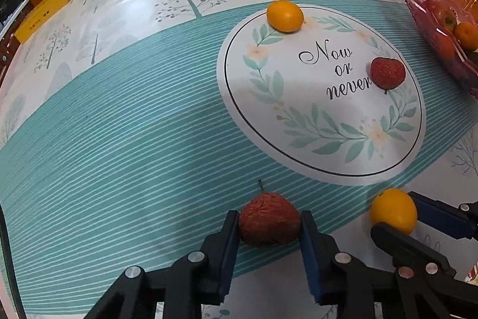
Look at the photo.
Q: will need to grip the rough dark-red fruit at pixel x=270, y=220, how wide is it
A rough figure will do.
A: 3 centimeters.
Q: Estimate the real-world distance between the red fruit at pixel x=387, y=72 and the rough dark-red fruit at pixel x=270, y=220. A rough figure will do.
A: 15 centimeters.
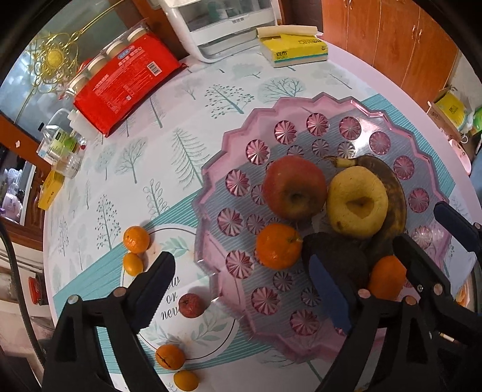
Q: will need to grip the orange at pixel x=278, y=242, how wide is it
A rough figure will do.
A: 4 centimeters.
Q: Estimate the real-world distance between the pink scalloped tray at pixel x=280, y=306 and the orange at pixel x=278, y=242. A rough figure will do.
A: 6 centimeters.
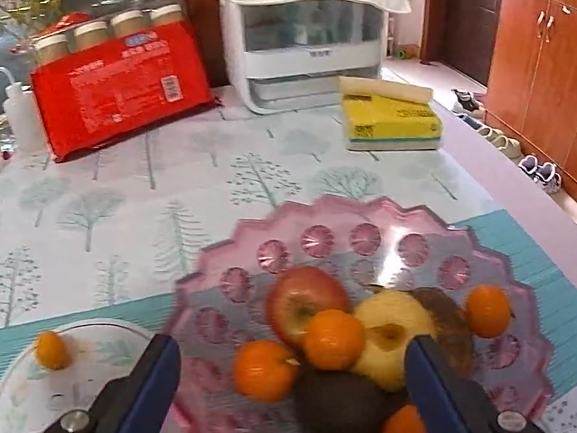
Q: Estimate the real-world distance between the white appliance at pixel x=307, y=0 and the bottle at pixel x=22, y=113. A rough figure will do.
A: 52 centimeters.
